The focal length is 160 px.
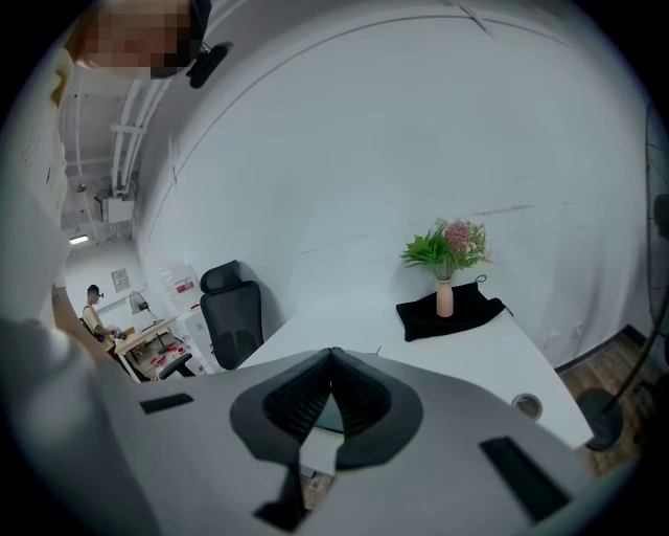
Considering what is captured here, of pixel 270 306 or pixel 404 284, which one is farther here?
pixel 270 306

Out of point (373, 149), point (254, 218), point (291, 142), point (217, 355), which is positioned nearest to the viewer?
point (373, 149)

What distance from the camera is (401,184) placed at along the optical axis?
50.2cm

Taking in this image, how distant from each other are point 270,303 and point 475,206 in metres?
1.083

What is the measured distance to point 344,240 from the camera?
0.637 meters

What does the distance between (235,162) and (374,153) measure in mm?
775

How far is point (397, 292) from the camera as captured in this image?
24.16 inches

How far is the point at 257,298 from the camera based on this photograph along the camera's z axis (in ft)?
2.733

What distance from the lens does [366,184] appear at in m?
0.545

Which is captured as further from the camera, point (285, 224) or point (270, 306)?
point (270, 306)

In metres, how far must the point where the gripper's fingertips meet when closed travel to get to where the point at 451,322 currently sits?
0.479

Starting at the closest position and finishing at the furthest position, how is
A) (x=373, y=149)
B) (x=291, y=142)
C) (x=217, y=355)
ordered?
(x=373, y=149)
(x=291, y=142)
(x=217, y=355)

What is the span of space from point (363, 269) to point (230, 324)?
863 millimetres

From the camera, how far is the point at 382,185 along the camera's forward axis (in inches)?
20.78

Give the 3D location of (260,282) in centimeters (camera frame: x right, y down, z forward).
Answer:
(-42.9, 6.6, 87.9)

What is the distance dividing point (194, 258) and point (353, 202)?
1.434 m

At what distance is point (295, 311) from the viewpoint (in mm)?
843

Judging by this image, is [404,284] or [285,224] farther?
[285,224]

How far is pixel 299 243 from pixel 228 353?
84.6 cm

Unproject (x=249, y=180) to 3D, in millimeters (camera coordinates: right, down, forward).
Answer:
(-452, -482, 721)

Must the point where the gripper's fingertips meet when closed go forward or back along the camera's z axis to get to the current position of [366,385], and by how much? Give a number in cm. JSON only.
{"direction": "back", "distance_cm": 3.5}

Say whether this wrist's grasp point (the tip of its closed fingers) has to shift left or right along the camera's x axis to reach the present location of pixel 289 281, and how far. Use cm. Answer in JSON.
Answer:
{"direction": "left", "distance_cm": 22.5}

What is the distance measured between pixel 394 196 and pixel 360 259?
274 mm

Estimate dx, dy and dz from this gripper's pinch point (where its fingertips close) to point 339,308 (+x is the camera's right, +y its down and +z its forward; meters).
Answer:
(0.032, 0.124, 0.628)

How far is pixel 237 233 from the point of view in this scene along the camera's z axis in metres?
0.848

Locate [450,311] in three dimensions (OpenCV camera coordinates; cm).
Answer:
(38.0, 13.3, 44.3)

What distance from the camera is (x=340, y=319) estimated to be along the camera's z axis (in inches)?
25.37
